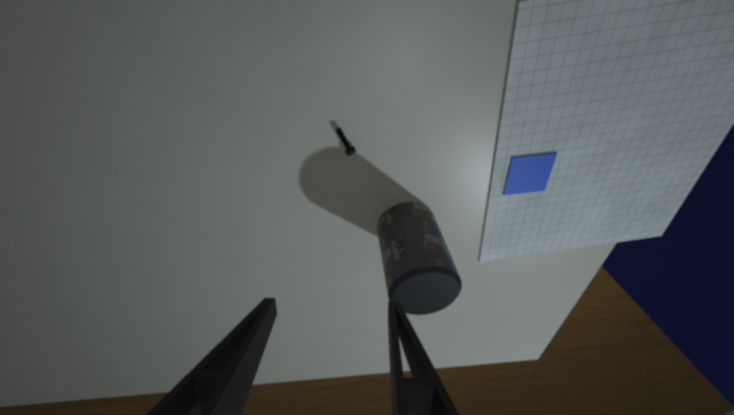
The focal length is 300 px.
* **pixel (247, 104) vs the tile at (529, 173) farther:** The tile at (529, 173).
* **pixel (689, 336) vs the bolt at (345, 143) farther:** Pixel (689, 336).
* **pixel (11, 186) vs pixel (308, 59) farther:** Pixel (11, 186).
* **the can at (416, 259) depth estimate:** 28.5 cm.
